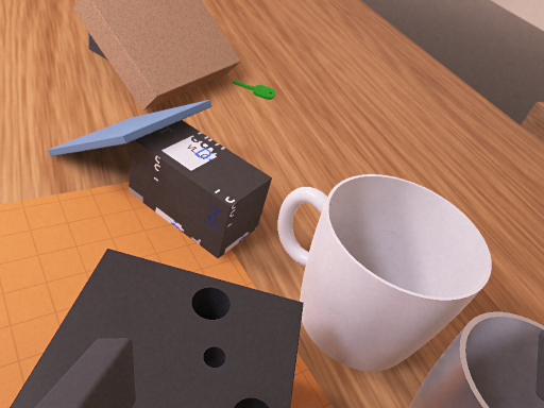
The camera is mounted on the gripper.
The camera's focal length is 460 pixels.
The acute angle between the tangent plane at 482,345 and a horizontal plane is 87°.
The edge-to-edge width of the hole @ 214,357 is 9 mm.
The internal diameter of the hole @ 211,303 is 18 mm.
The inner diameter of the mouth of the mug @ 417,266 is 91 mm.
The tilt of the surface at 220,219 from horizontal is 89°.
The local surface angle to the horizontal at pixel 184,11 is 34°.
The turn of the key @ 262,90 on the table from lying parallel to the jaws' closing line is 15°.
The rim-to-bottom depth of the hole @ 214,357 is 9 mm.
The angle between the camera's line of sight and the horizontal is 40°.
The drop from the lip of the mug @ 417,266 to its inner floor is 81 mm.
